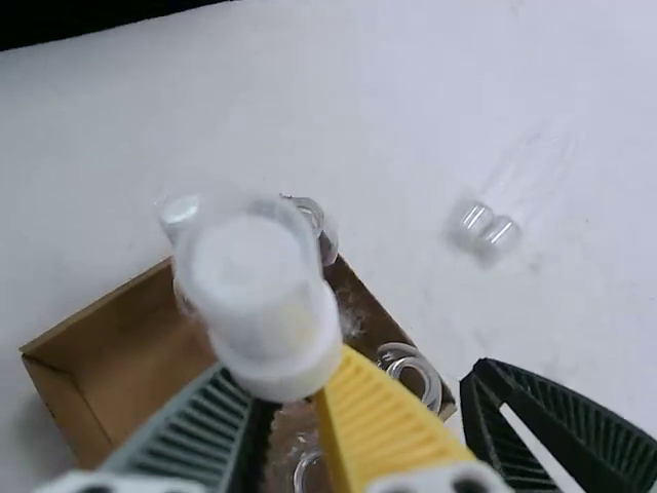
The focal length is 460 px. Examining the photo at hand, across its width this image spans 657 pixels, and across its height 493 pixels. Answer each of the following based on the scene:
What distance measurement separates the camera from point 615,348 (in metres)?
0.335

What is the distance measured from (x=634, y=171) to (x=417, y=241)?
21.1cm

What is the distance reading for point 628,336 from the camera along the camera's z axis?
1.112ft

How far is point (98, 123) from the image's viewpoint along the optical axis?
1.179 feet

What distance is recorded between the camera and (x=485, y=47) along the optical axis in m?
0.439

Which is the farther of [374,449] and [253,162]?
[253,162]

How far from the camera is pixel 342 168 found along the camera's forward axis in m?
0.369

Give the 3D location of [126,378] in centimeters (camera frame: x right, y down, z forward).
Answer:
(-12.2, 7.9, 28.0)

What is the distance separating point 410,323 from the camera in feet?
1.073

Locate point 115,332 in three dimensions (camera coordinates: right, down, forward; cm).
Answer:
(-12.8, 5.0, 27.7)

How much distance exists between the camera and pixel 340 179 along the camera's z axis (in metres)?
0.365

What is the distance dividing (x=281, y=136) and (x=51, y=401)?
240 mm

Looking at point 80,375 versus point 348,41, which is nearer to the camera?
point 80,375

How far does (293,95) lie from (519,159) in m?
0.199

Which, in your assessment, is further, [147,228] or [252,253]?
[147,228]

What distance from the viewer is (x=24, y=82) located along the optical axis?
36.7 centimetres

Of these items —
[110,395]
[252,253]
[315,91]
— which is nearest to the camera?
[252,253]

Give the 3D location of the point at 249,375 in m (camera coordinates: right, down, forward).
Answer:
(-0.017, 0.028, 0.101)

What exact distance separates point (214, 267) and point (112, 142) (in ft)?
1.035

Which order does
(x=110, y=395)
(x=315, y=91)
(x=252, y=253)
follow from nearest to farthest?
(x=252, y=253) < (x=110, y=395) < (x=315, y=91)

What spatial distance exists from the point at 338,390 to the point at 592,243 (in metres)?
0.333

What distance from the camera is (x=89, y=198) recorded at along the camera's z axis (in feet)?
1.096

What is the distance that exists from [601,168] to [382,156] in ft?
0.621
